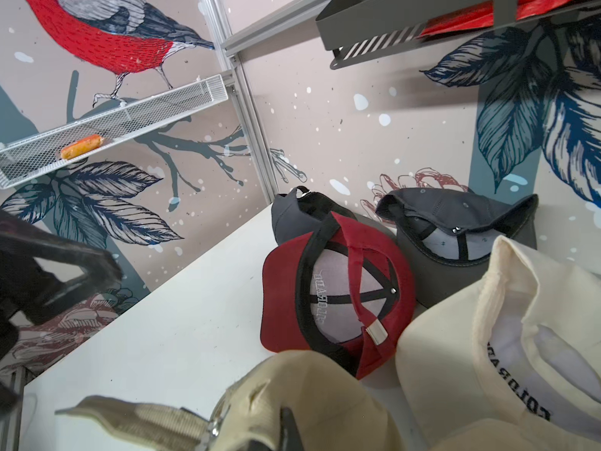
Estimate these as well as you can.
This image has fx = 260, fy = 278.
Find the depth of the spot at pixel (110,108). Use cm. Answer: 52.8 centimetres
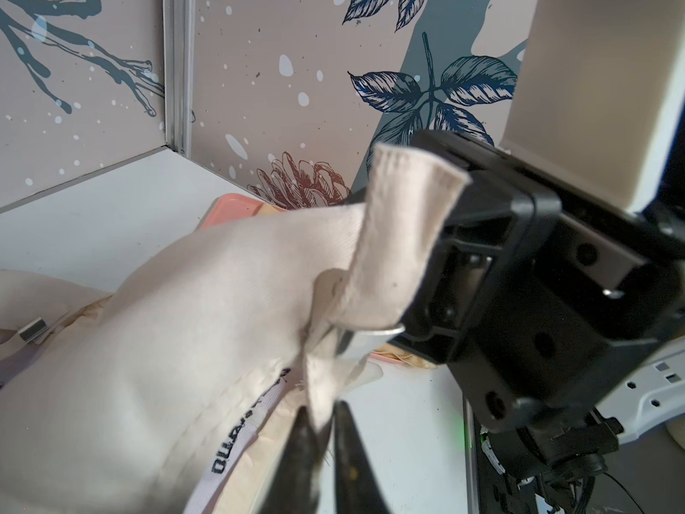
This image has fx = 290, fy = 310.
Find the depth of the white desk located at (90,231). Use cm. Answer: 40.1 centimetres
